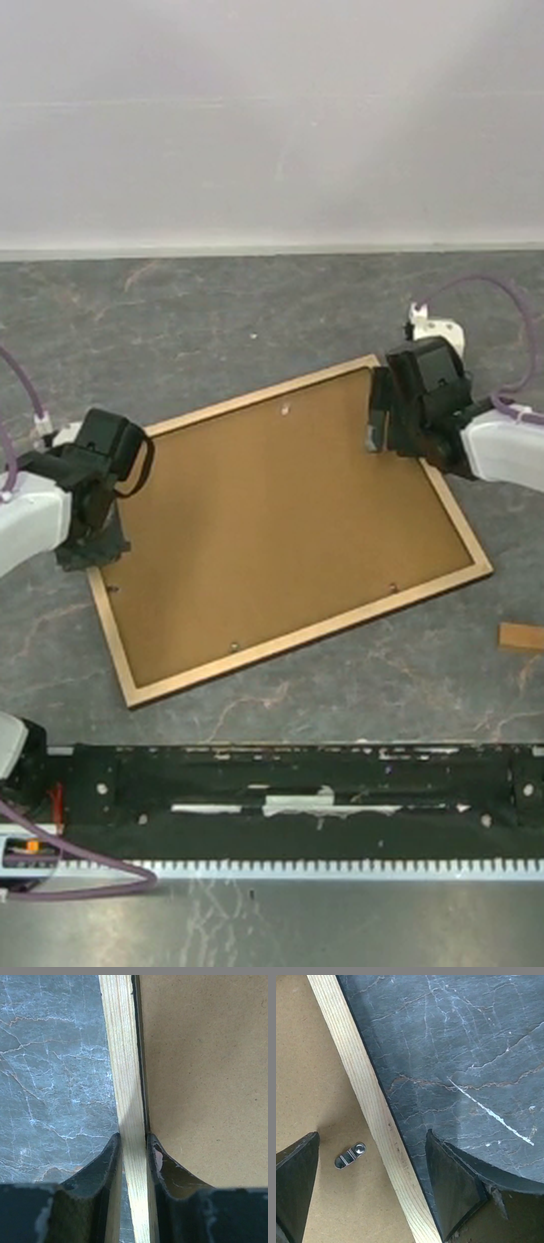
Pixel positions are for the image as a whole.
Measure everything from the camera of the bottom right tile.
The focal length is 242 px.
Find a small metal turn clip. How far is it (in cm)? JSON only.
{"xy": [350, 1155], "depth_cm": 16.2}
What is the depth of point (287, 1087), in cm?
15.4
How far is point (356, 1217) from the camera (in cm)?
16.7
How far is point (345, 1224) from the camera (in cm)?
16.9
